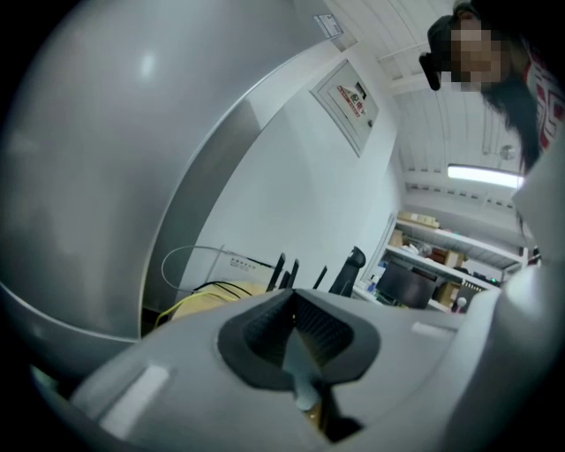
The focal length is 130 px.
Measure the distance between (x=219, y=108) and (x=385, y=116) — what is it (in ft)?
3.88

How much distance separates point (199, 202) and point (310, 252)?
56.0 centimetres

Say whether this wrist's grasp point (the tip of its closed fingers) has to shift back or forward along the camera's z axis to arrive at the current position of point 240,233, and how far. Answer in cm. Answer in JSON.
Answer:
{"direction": "forward", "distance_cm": 35.2}

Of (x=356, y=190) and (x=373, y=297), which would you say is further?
(x=373, y=297)

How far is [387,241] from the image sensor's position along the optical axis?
1.46m

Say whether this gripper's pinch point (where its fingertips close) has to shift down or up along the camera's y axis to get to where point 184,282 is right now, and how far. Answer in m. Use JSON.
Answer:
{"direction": "down", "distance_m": 0.161}

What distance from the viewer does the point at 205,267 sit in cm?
42.0

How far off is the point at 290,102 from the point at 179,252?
70.6 cm

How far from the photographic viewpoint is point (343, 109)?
0.53 metres

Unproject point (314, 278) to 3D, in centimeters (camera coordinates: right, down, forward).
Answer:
(16.9, 32.0, 72.4)

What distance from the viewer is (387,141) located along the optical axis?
31.93 inches

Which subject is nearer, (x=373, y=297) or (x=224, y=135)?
(x=224, y=135)

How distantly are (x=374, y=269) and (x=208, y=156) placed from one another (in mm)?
1937

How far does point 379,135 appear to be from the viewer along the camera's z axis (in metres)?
0.73

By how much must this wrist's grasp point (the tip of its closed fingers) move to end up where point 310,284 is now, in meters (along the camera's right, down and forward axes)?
(0.136, 0.304, 0.612)

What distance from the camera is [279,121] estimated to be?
420 mm

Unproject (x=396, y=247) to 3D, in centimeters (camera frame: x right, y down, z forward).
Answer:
(138.8, 30.7, 136.2)

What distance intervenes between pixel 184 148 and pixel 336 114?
0.71 metres

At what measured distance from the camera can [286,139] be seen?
0.45 meters

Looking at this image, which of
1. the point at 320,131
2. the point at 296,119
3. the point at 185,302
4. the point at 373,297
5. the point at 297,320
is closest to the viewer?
the point at 297,320

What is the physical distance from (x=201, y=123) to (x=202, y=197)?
0.33m

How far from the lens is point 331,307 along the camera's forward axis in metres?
0.07

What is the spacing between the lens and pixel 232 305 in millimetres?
75

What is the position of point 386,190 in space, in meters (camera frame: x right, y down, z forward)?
(1.176, -0.383, 1.315)

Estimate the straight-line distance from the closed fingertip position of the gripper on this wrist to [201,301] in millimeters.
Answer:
290

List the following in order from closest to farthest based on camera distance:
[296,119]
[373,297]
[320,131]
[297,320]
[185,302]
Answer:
[297,320] → [185,302] → [296,119] → [320,131] → [373,297]

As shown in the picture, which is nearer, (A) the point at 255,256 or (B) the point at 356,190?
(A) the point at 255,256
